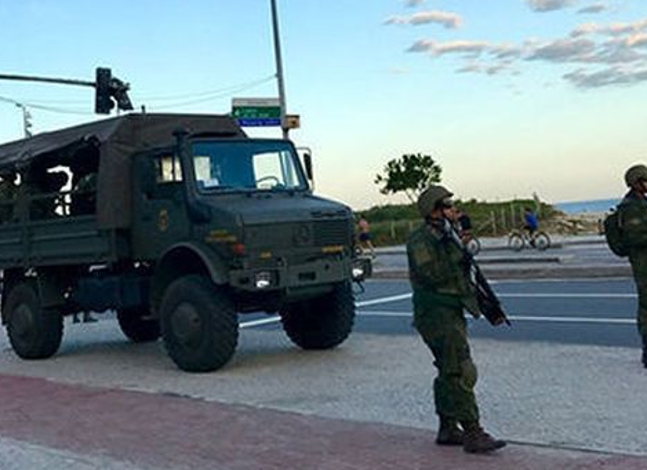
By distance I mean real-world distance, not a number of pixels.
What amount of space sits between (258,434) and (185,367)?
357 centimetres

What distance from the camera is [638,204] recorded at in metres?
9.34

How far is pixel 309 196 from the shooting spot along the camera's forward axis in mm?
11961

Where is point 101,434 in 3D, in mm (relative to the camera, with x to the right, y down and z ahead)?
(-1808, 1630, 8076)

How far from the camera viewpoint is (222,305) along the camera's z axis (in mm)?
10857

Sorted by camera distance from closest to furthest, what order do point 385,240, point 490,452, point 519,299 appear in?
point 490,452
point 519,299
point 385,240

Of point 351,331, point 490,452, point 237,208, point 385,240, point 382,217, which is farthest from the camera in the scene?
point 382,217

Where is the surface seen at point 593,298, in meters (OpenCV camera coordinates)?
(4.24, 1.00, 16.18)

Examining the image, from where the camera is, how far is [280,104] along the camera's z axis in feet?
89.0

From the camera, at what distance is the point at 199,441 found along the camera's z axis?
24.9ft

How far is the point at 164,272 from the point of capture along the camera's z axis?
11566 mm

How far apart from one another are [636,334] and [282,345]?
4367 mm

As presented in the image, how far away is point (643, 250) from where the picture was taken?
9.39 meters

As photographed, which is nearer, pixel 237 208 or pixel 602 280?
pixel 237 208

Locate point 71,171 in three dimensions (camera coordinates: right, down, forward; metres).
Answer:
(-3.27, -0.83, 12.91)

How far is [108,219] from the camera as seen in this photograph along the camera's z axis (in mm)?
11705

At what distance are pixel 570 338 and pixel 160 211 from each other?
503 centimetres

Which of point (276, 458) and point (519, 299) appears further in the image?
point (519, 299)

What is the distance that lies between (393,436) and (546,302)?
9.30m

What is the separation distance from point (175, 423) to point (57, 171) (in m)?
5.91

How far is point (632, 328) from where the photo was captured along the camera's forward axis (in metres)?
12.4

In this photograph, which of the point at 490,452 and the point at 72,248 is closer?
the point at 490,452

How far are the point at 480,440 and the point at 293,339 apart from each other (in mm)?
6210
